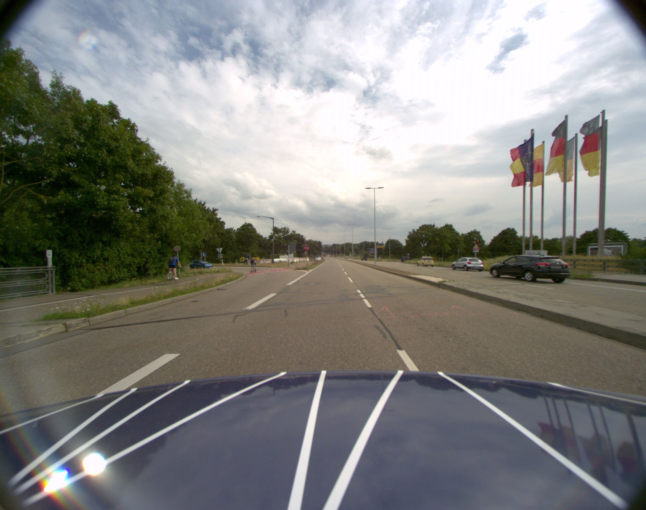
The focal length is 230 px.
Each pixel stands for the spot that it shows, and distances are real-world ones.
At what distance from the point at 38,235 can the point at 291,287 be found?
10114 millimetres

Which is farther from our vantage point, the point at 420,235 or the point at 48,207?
the point at 420,235

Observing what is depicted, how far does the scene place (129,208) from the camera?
432 inches

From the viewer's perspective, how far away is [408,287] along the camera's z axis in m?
9.81

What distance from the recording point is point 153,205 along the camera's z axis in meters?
12.0

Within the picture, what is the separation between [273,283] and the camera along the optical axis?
15.0 m

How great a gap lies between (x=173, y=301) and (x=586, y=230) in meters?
103

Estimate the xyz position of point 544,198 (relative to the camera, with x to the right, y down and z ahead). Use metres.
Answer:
(35.77, -9.54, 36.78)

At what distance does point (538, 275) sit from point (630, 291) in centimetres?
314

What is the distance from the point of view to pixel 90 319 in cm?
568

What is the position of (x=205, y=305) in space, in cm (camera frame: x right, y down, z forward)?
(-437, 176, 832)

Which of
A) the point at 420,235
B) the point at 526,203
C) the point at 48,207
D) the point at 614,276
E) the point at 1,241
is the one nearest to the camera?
the point at 1,241

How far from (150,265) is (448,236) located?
75206 millimetres

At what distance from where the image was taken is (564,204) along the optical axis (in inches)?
1186

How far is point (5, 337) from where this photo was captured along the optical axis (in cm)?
448

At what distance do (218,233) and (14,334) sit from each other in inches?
2110

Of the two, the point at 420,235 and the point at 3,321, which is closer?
the point at 3,321

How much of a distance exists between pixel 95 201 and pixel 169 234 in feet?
28.5

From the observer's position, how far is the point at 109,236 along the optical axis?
36.6 feet

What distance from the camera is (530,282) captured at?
12.0 meters

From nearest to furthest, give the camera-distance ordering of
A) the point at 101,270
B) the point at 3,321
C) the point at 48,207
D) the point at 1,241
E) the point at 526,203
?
1. the point at 3,321
2. the point at 1,241
3. the point at 48,207
4. the point at 101,270
5. the point at 526,203

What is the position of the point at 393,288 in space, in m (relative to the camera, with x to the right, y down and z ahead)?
(2.97, 1.32, 9.74)

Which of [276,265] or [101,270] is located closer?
[101,270]
